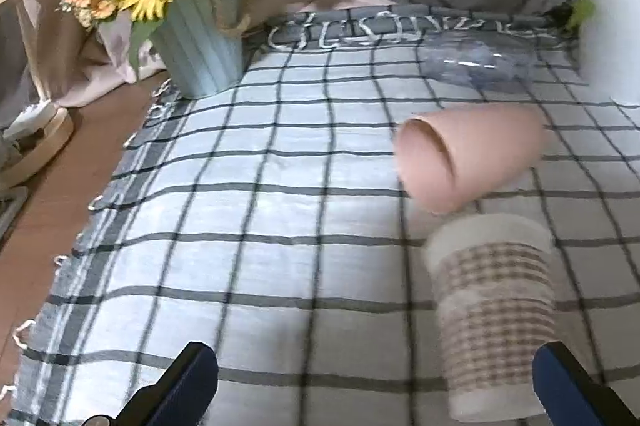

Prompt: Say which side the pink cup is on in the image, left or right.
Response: right

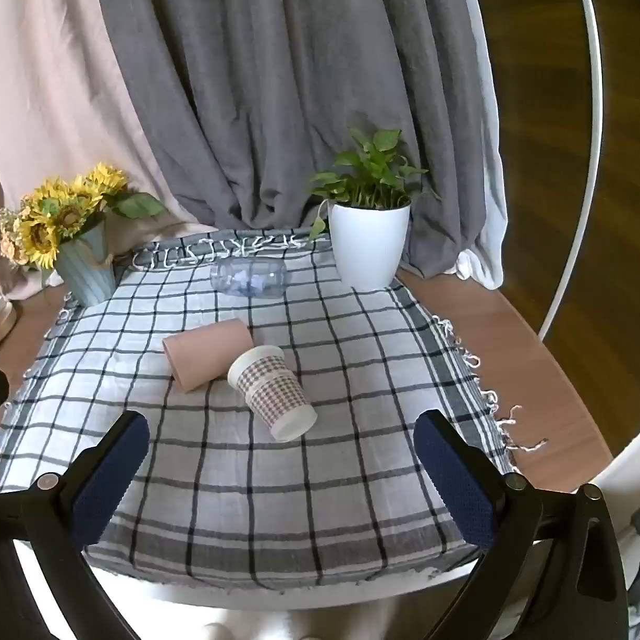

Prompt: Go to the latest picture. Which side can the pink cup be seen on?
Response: left

